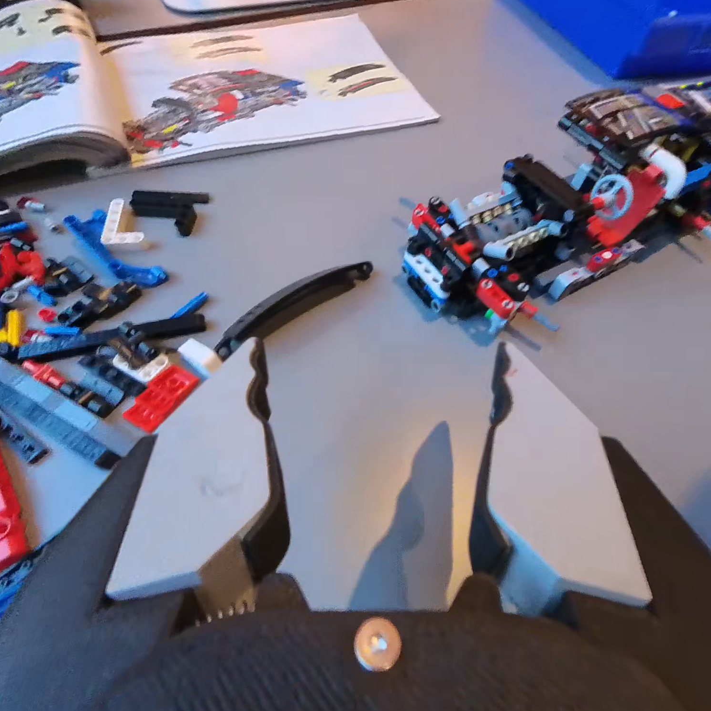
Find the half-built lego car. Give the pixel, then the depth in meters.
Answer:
(583, 219), 0.206 meters

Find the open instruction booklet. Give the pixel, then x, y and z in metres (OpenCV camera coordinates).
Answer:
(171, 85), at (-0.147, -0.218, 0.338)

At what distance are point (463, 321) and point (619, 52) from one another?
14.61 inches

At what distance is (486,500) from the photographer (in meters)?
0.07

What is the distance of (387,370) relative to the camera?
206 millimetres

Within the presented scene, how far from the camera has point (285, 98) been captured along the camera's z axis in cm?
34.4

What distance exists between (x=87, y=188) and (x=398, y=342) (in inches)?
9.28

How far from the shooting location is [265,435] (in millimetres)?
89

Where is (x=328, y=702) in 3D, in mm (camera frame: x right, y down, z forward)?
(-3, 40, 43)

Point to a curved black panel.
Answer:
[293, 301]

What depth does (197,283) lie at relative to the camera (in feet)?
0.77

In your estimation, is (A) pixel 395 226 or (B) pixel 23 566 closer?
(B) pixel 23 566

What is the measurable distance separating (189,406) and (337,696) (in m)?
0.07

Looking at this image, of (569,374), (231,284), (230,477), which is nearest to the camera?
(230,477)

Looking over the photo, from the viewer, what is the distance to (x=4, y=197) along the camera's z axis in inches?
10.59

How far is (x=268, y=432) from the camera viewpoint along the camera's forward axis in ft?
0.32

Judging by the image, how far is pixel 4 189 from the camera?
10.75 inches

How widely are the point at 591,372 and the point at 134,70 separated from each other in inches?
16.80

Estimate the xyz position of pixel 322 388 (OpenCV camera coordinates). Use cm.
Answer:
(-1.6, 1.8, 20.0)

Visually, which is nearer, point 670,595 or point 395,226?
point 670,595
